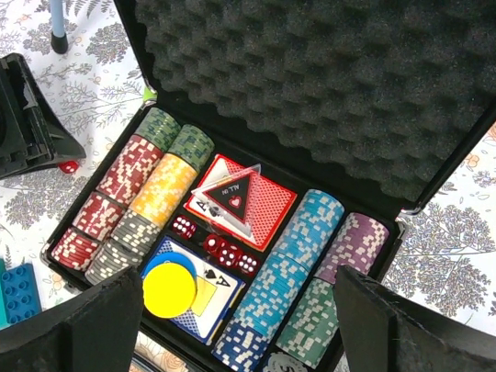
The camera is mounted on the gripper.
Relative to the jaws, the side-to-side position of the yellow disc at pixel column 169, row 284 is 2.5 inches left.
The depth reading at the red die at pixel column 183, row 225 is 15.4 inches.
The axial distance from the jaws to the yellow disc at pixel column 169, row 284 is 4.3 inches.
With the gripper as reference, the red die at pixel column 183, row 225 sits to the left.
